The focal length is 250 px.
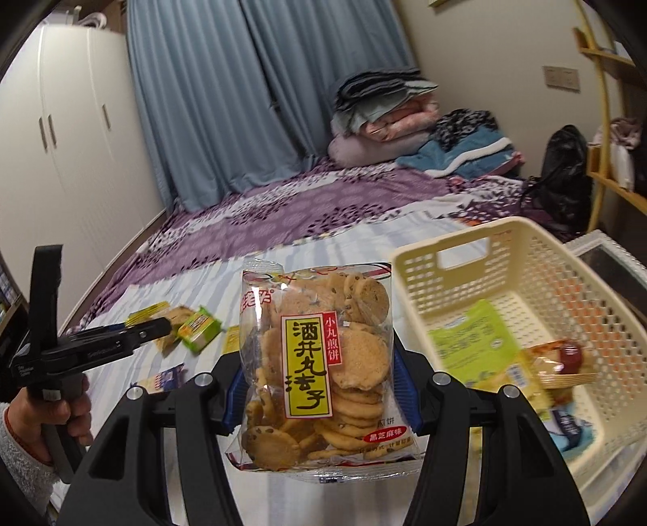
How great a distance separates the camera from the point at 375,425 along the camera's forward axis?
0.072m

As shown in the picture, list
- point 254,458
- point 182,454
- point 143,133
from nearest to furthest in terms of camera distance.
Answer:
point 182,454 → point 254,458 → point 143,133

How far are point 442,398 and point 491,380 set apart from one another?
5.19 inches

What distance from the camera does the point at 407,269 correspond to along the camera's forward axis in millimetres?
247

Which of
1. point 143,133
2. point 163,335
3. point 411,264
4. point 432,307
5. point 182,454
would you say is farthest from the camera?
point 143,133

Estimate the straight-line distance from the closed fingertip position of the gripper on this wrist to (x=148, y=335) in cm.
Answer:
16.8

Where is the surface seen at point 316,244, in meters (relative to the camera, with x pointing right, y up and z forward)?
(-0.019, 0.065, 0.710)

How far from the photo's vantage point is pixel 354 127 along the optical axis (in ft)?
3.657

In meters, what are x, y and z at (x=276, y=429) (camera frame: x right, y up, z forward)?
(-0.016, -0.056, 0.071)

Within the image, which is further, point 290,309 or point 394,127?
point 394,127

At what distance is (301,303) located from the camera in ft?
0.314

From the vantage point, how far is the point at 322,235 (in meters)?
0.745

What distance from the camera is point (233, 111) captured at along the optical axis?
4.018 ft

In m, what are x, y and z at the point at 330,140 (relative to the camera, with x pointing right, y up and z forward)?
(0.054, 0.829, 1.489)

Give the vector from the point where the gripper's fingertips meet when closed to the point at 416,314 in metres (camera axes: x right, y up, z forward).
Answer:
(0.068, 0.002, 0.042)

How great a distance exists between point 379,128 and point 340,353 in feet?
4.229

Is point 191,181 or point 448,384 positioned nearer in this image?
point 448,384

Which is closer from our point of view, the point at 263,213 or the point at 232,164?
the point at 263,213

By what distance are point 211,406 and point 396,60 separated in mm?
1876

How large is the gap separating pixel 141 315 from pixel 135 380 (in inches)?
9.25

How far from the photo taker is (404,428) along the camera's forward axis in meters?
0.071

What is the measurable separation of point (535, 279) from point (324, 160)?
4.793 feet

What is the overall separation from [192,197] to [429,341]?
1.662 m

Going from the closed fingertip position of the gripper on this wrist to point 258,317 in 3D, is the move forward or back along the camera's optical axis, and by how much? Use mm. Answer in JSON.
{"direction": "back", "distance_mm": 36}

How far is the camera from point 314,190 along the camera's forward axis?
114.7 centimetres

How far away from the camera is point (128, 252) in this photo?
102.4cm

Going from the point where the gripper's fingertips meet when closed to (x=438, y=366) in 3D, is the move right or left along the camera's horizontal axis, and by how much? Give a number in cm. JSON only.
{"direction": "right", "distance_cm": 6.9}
